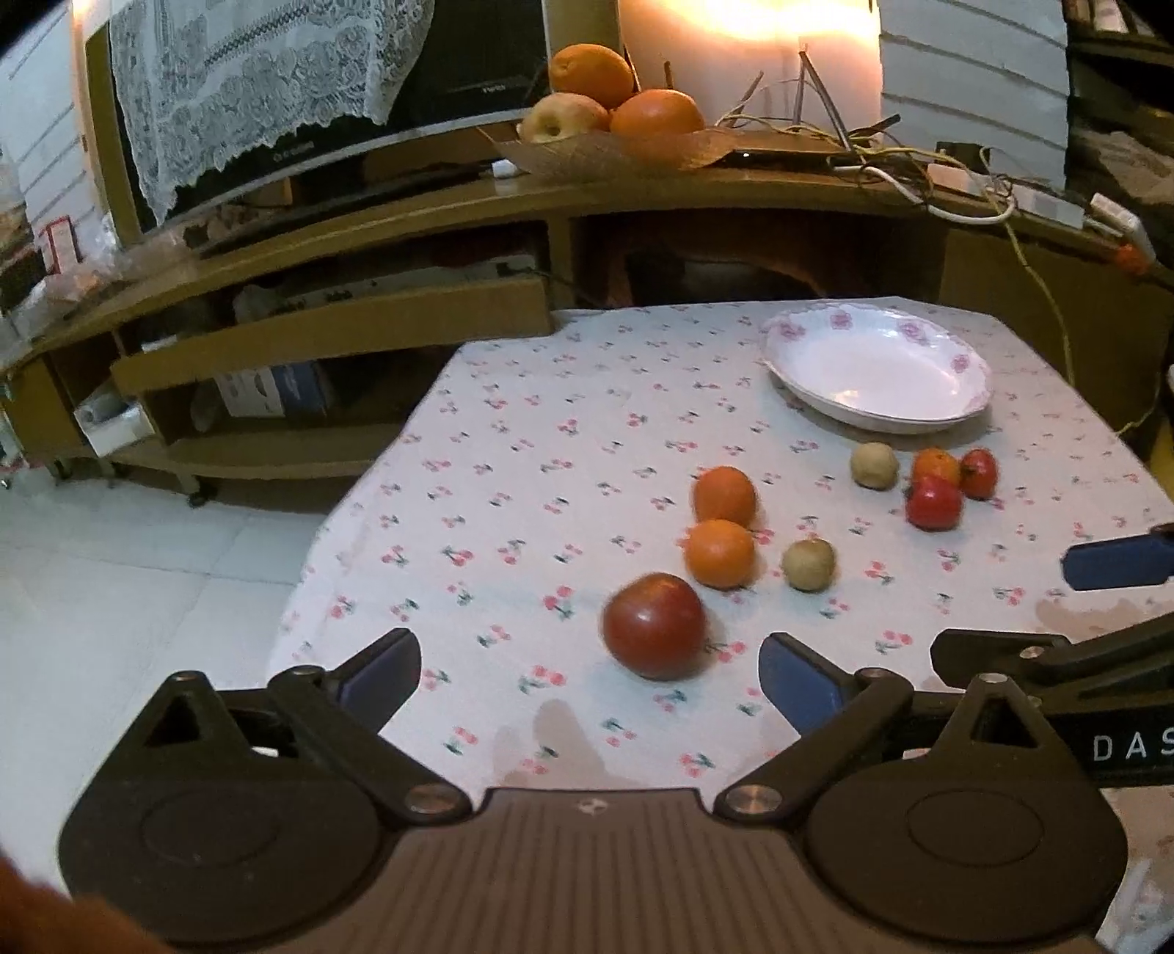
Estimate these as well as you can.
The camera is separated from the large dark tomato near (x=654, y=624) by 20.4 cm.
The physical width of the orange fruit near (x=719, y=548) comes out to 3.4 cm.
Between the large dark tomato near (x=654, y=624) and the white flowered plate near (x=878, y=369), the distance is 31.2 cm.
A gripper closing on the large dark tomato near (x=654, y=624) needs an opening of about 4.1 cm.
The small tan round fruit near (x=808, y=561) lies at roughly 23.9 cm from the camera.
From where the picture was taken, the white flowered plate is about 38.1 cm away.
